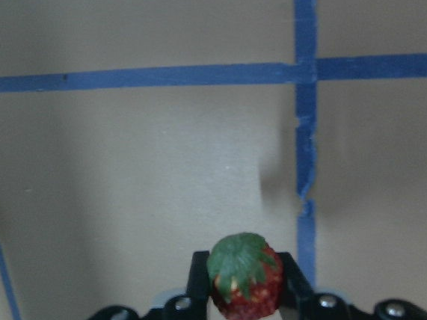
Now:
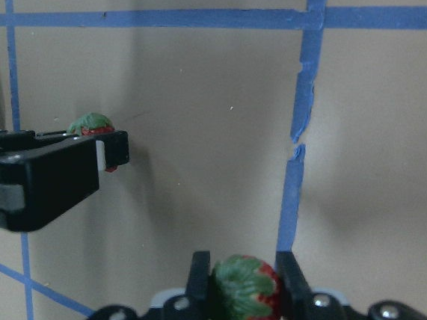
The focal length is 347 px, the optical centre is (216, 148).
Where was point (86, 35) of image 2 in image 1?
[46, 100]
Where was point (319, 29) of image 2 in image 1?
[313, 82]
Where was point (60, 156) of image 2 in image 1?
moved
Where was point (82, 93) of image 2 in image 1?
[53, 162]
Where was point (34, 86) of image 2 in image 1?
out of view
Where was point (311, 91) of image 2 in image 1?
[312, 146]
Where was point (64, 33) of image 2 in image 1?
[20, 99]
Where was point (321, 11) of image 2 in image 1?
[313, 64]
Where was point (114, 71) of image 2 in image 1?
[86, 137]
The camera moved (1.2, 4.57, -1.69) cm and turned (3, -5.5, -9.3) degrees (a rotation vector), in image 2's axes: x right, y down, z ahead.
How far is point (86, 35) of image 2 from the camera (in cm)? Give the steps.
In image 1: (46, 100)
Lens distortion: small
Corrected for the turn = (46, 100) rotated by (-3, 5.5, 9.3) degrees = (94, 97)
Disparity in y = 97 - 35 = 62 px
Pixels from centre = 97 - 148 = -51 px
Depth = (focal length × move down - pixels from centre × move ahead) / disparity = (347 × 4.57 - (-51) × (-1.69)) / 62 = (1585.79 - 86.19) / 62 = 1499.6 / 62 = 24.2 cm
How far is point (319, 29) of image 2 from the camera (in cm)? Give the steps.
In image 1: (313, 82)
Lens distortion: small
Corrected for the turn = (313, 82) rotated by (-3, 5.5, 9.3) degrees = (357, 118)
Disparity in y = 118 - 29 = 89 px
Pixels from centre = 118 - 148 = -30 px
Depth = (focal length × move down - pixels from centre × move ahead) / disparity = (347 × 4.57 - (-30) × (-1.69)) / 89 = (1585.79 - 50.7) / 89 = 1535.09 / 89 = 17.2 cm
